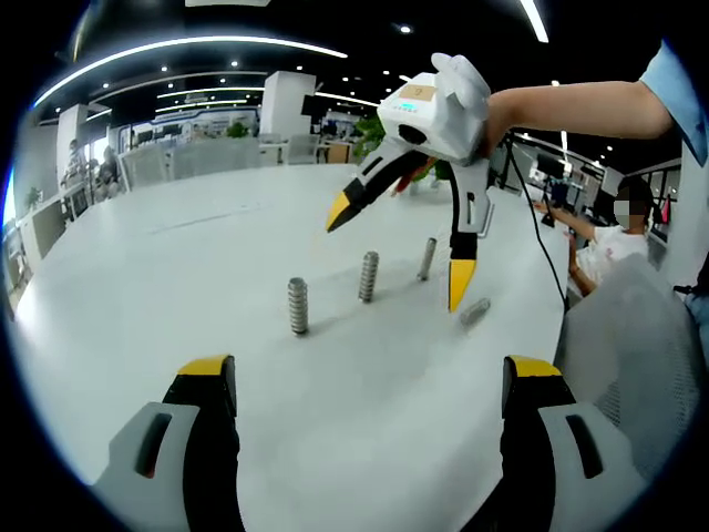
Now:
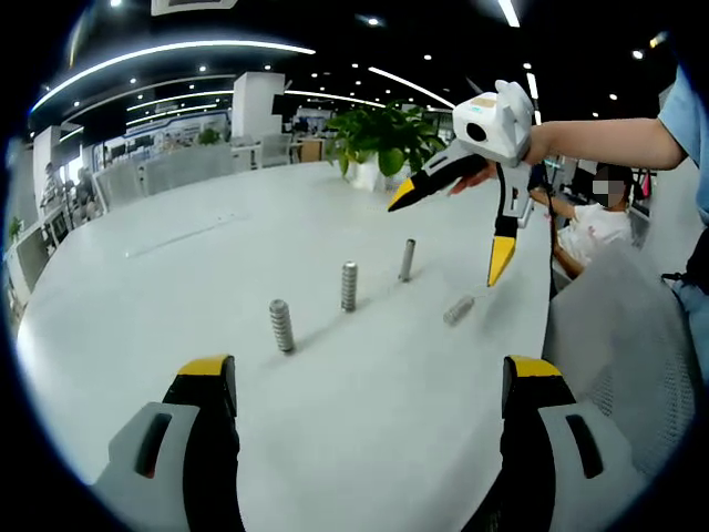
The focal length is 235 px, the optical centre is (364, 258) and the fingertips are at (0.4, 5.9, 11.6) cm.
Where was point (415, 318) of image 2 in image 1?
[430, 315]
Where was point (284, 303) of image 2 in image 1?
[303, 282]
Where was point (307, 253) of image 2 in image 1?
[328, 244]
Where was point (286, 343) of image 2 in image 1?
[300, 324]
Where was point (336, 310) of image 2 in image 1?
[353, 300]
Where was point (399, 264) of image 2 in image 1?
[418, 262]
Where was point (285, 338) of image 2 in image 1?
[300, 319]
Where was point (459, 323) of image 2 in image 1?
[473, 325]
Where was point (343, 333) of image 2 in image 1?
[359, 322]
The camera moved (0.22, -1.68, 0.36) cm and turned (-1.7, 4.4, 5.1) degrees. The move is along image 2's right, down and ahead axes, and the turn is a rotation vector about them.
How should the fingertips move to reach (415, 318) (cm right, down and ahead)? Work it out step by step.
In image 1: (430, 315)
Lens distortion: small
Corrected for the turn = (430, 315) rotated by (1.7, -4.4, -5.1) degrees = (415, 302)
Shift in y = 302 − 318 = -16 px
Pixels from centre = 302 − 258 = 44 px
Depth = (focal length × move down − pixels from centre × move ahead) / shift = (235 × (-1.68) − 44 × 0.36) / (-16) = (-394.8 − 15.84) / (-16) = -410.64 / (-16) = 25.7 cm
Right of the camera ≈ 5.9 cm
Down from the camera ≈ 6.9 cm
Offset = (right, down, depth) − fingertips = (5.9, 6.9, 25.7) − (0.4, 5.9, 11.6) = (5.5, 1.0, 14.1) cm
Would the fingertips close on that exact spot? no
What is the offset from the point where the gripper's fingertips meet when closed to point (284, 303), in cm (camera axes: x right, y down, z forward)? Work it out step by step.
In image 1: (303, 282)
Lens distortion: too large to triangulate
Depth by eye ≈ 16.9 cm
Right of the camera ≈ -6.1 cm
Down from the camera ≈ 3.4 cm
Offset = (right, down, depth) − fingertips = (-6.1, 3.4, 16.9) − (0.4, 5.9, 11.6) = (-6.5, -2.5, 5.3) cm
Would the fingertips close on that exact spot? no
